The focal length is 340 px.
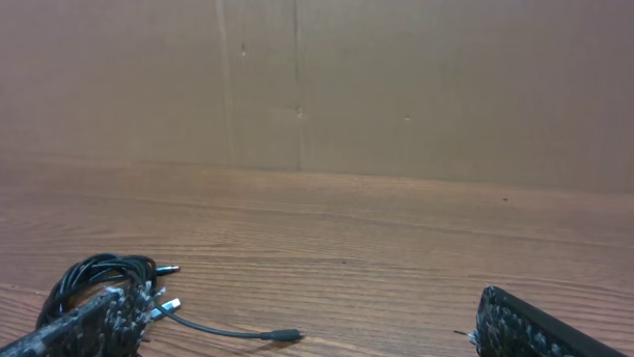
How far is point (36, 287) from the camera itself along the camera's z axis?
0.37 m

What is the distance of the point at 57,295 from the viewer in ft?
1.10

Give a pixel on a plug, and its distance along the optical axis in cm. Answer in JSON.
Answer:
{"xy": [285, 334], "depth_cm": 30.2}

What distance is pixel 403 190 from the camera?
569mm

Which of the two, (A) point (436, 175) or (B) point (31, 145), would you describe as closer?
(A) point (436, 175)

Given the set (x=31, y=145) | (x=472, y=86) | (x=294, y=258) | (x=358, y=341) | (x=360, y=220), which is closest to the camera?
(x=358, y=341)

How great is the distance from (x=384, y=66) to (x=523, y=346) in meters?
0.53

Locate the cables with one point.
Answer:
(95,274)

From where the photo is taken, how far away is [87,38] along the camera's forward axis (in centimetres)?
65.0

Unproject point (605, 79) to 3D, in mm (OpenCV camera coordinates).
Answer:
(423, -145, 491)

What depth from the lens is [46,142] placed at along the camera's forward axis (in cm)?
76.9

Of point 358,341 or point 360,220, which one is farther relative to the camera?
point 360,220

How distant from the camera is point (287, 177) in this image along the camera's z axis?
628 mm

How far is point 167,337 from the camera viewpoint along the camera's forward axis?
309mm

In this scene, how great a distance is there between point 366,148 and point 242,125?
242mm

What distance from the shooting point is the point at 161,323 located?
324 mm

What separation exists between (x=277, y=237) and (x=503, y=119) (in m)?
0.41

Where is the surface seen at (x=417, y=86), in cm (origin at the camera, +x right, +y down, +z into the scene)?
(16.6, -15.1, 55.3)

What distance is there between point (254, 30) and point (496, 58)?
0.39 meters
